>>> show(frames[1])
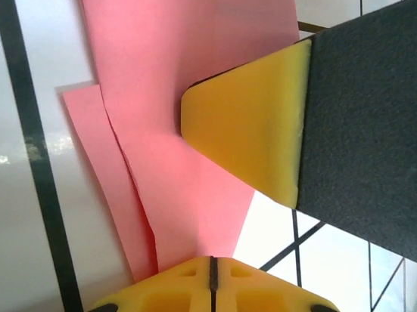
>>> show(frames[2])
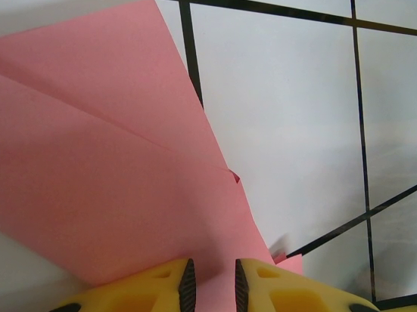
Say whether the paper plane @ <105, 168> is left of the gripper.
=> Yep.
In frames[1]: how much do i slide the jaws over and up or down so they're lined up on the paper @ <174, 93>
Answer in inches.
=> 0.5 left and 2.0 up
